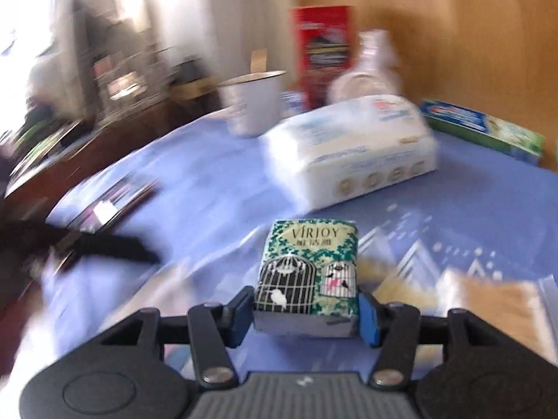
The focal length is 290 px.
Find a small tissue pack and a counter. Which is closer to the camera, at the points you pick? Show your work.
Small tissue pack: pixel (308, 274), depth ≈ 12.5 cm
Counter: pixel (194, 192), depth ≈ 28.8 cm
Depths: 12.5 < 28.8
Closer: small tissue pack
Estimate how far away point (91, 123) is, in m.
0.60
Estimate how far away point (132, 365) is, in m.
0.05
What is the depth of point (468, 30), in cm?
31.5
